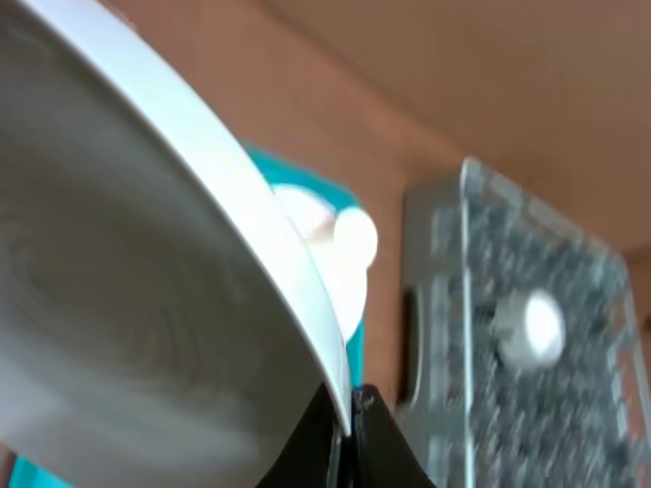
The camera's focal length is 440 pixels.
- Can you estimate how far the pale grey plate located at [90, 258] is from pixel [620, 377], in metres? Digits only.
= 0.918
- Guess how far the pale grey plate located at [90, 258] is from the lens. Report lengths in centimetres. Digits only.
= 11.7
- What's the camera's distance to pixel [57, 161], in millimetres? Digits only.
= 97
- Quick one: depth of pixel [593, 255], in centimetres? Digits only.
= 79.4
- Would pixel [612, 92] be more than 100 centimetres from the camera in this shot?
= no
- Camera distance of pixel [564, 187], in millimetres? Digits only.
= 836
